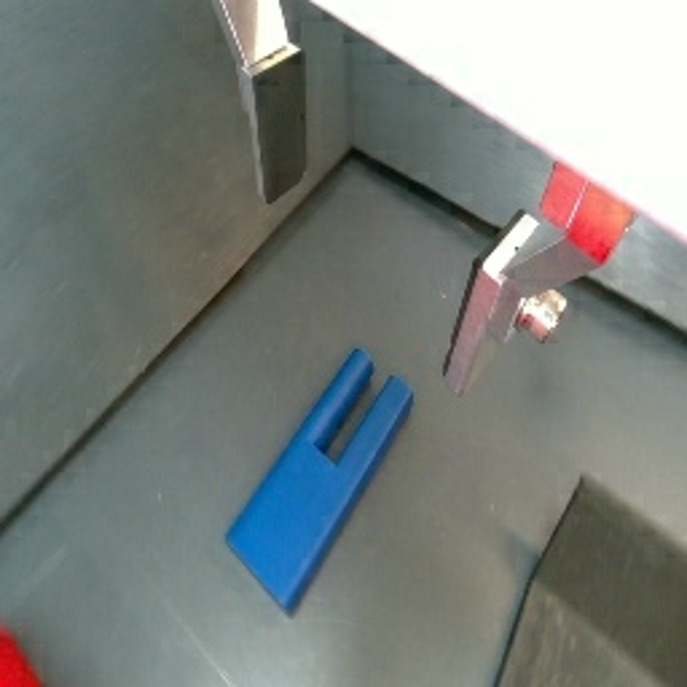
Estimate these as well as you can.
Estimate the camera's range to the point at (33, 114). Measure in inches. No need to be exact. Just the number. 8
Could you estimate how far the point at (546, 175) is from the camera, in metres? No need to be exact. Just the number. 0.27
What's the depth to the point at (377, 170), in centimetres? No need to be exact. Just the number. 32
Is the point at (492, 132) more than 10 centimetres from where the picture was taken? Yes.
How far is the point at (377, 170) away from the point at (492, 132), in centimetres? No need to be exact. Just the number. 9
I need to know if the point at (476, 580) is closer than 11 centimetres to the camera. No.
